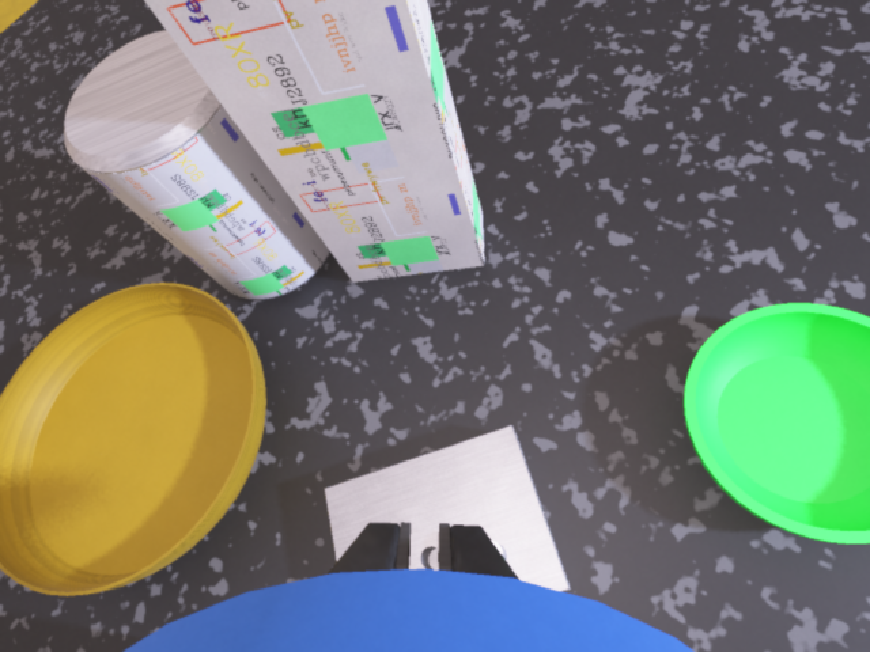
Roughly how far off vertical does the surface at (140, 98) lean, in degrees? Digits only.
90

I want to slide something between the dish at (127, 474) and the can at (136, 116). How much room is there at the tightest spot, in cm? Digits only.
1.0

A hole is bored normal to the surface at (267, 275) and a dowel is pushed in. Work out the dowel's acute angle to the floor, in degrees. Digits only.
0

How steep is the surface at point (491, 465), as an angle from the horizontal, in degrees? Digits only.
0

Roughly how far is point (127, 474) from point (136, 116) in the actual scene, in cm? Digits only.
16.3

